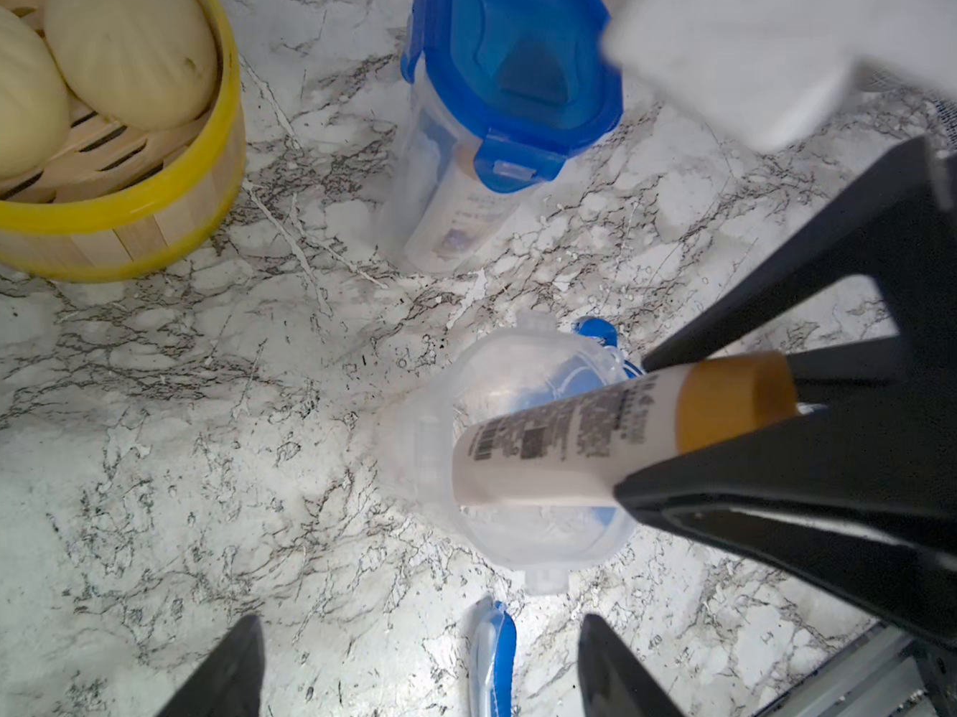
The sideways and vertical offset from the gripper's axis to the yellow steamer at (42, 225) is 0.153 m to the left and 0.046 m up.
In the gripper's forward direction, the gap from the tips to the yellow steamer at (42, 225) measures 0.141 m.
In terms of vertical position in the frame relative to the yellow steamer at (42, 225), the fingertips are further down.
